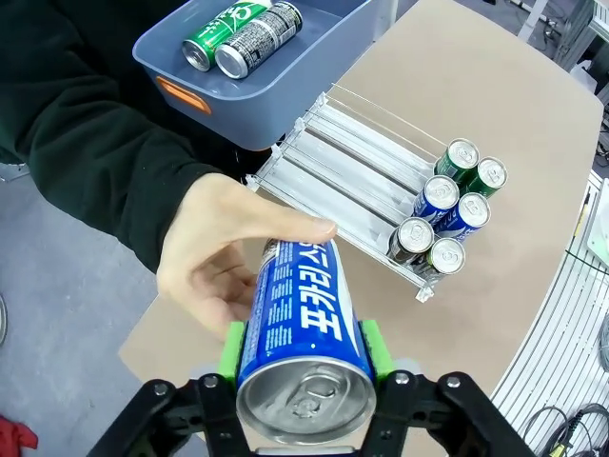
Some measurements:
Query: Checking: how far is the spot at (402, 355) from my camera right now? In cm, please.
Result: Estimated at 53.4cm.
Query: camera to the spot at (238, 342) distance pls
In cm, please.
Result: Maybe 12.8cm.
Query: From the camera, how far is the spot at (422, 181)? In cm, please.
Result: 60.6cm or so.
Query: Where along the depth axis is the spot at (362, 23), counting from the camera? In cm, please.
Result: That's 34.5cm.
Query: From the viewpoint of this shot, is the spot at (460, 391) under 4cm away? Reply YES or NO.
Result: NO.
